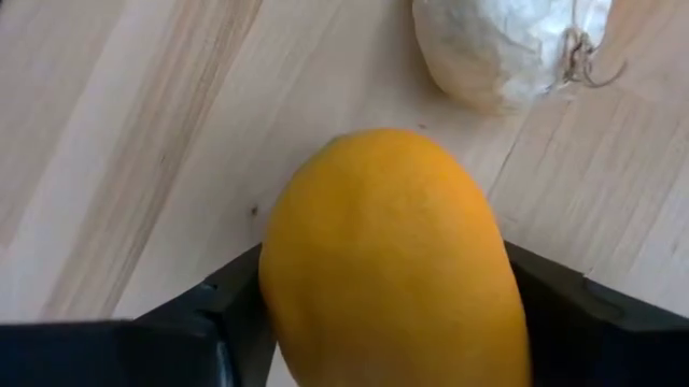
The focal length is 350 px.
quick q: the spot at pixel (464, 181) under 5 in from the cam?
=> yes
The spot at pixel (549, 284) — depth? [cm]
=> I'd estimate 7.1 cm.
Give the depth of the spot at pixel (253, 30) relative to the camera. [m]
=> The camera is 0.115 m from the spot at pixel (253, 30).
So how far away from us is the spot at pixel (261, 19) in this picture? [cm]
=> Approximately 11.5 cm.
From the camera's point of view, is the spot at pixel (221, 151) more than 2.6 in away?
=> yes
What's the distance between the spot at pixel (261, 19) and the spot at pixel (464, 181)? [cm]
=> Approximately 8.7 cm.
